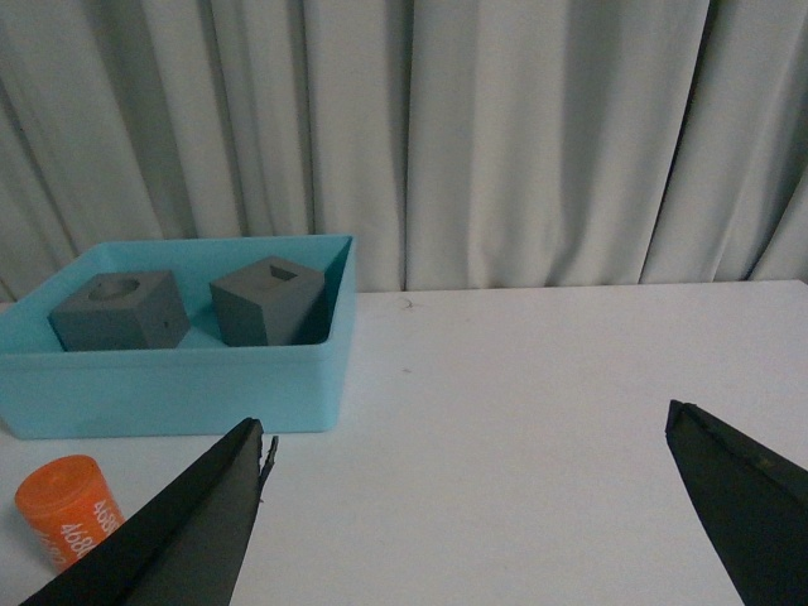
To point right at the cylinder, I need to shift 22 centimeters left and 19 centimeters down.
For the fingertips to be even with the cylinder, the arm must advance 13 centimeters.
